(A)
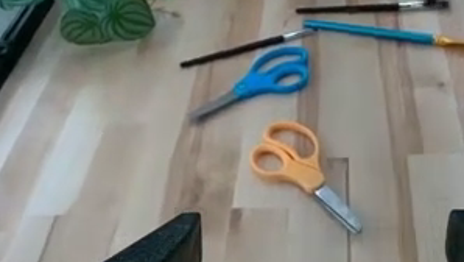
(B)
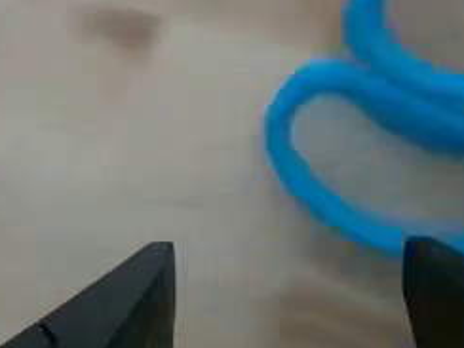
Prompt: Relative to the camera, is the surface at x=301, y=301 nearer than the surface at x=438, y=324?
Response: No.

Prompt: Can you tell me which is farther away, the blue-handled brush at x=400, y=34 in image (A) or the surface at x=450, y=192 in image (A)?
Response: My answer is the blue-handled brush at x=400, y=34 in image (A).

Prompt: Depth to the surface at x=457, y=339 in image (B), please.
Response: Its depth is about 8.6 cm.

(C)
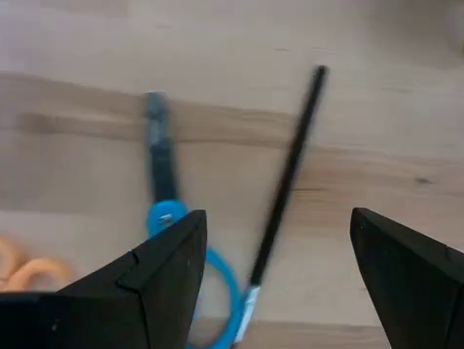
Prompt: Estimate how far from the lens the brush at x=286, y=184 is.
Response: Estimated at 14.8 cm.

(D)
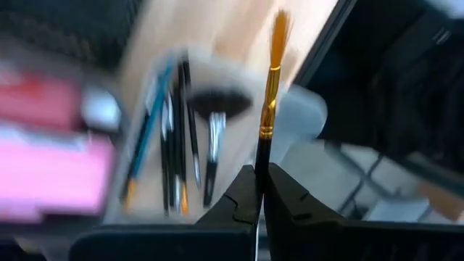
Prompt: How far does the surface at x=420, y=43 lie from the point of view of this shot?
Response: It's roughly 58.7 cm from the lens.

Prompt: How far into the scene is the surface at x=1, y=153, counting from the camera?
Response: Approximately 12.6 cm.

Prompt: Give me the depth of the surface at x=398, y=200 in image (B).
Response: Approximately 11.8 cm.

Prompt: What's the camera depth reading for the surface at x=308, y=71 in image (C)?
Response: 14.3 cm, roughly.

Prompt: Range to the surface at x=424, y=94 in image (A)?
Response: I'd say 40.8 cm.

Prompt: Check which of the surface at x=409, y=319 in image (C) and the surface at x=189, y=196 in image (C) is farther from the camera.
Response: The surface at x=189, y=196 in image (C), it's more distant.

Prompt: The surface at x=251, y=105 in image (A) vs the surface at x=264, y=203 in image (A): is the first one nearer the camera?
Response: No.

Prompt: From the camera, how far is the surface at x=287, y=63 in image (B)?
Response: I'd say 12.8 cm.

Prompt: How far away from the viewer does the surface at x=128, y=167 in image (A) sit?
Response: It's 43.0 cm away.

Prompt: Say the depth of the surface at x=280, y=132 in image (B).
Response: 12.6 cm or so.

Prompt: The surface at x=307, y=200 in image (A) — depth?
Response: Around 36.6 cm.

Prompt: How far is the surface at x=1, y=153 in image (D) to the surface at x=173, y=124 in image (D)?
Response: They're about 12.1 cm apart.

